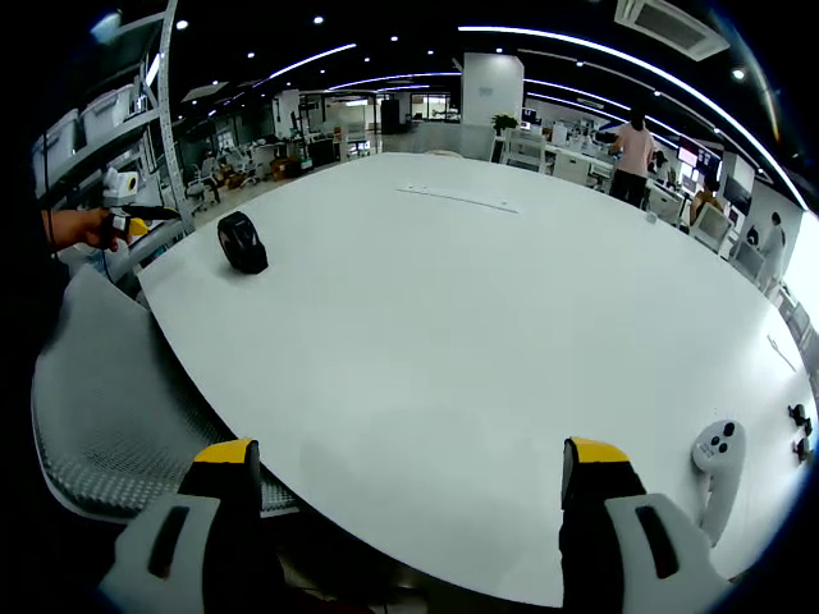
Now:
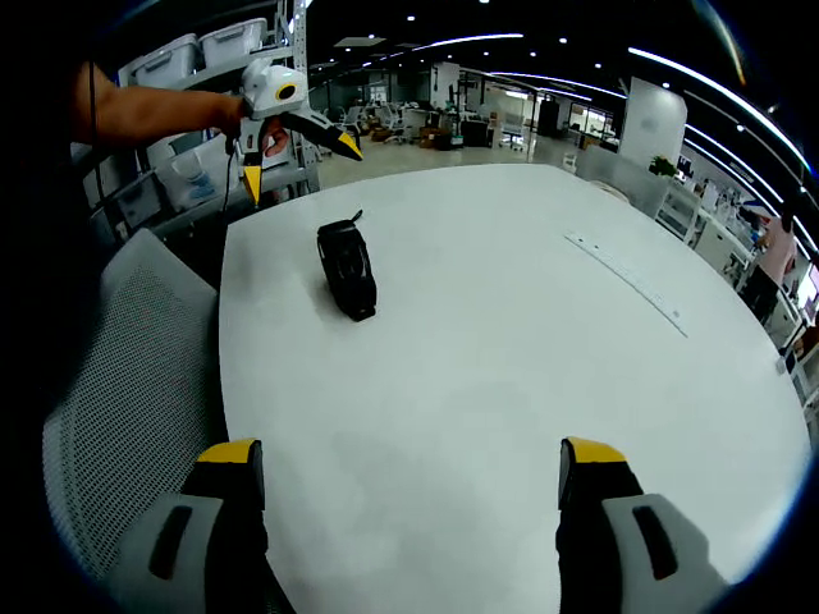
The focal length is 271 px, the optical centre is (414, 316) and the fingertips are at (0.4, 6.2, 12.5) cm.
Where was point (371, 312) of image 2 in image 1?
[267, 265]
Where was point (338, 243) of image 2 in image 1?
[233, 222]
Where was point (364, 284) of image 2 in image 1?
[257, 249]
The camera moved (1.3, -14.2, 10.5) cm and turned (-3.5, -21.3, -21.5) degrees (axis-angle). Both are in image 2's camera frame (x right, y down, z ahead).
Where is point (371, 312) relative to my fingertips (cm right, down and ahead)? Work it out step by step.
In image 1: (267, 265)
Lens distortion: too large to triangulate
Depth ≈ 28.9 cm
Right of the camera = (x − centre x) × depth ÷ focal length = (371 − 414) × 28.9 ÷ 271 = -4.6 cm
Down from the camera = (y − centre y) × depth ÷ focal length = (312 − 316) × 28.9 ÷ 271 = -0.4 cm
From the fingertips = (right, down, depth) − fingertips = (-4.6, -0.4, 28.9) − (0.4, 6.2, 12.5) = (-5.0, -6.6, 16.4) cm
Would the fingertips close on that exact spot? no
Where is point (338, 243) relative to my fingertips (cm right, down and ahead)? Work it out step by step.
In image 1: (233, 222)
Lens distortion: too large to triangulate
Depth ≈ 25.5 cm
Right of the camera ≈ -7.5 cm
Down from the camera ≈ -7.2 cm
From the fingertips = (right, down, depth) − fingertips = (-7.5, -7.2, 25.5) − (0.4, 6.2, 12.5) = (-7.9, -13.4, 13.0) cm
Would the fingertips close on that exact spot? no
